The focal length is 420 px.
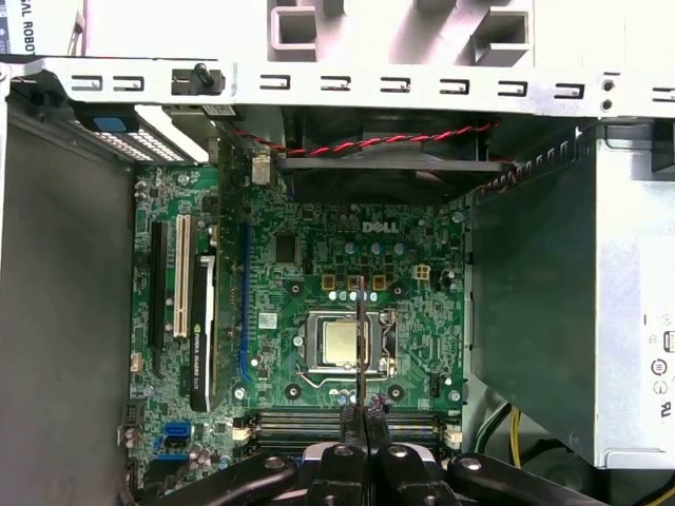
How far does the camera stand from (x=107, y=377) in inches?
10.92

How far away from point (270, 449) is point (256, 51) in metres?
0.30

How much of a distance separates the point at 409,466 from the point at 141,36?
0.35 m

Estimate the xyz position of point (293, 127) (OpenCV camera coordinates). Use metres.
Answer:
(-0.018, -0.053, 0.169)

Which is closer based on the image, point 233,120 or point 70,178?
point 233,120

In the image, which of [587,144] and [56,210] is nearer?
[587,144]

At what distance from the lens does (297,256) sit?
307mm

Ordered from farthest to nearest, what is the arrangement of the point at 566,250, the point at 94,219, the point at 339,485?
the point at 94,219, the point at 566,250, the point at 339,485

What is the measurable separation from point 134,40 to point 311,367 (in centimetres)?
28.4

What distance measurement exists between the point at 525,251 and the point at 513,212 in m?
0.03

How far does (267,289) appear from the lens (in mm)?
306

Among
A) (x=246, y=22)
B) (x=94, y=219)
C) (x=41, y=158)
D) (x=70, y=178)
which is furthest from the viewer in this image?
(x=246, y=22)

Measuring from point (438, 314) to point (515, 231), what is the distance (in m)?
0.09

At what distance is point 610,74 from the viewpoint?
156mm

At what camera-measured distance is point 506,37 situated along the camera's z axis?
30.2cm

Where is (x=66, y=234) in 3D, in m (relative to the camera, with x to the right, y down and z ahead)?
(-0.153, -0.013, 0.234)

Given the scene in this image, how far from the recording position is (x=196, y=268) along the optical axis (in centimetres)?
23.6

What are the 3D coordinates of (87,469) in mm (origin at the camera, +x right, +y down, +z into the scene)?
(-155, 131, 254)

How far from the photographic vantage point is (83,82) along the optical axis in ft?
0.49

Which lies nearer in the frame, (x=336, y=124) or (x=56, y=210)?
(x=336, y=124)

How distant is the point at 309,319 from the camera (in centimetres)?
30.2

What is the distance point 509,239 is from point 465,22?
7.35 inches

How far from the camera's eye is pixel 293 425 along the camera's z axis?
0.30 meters
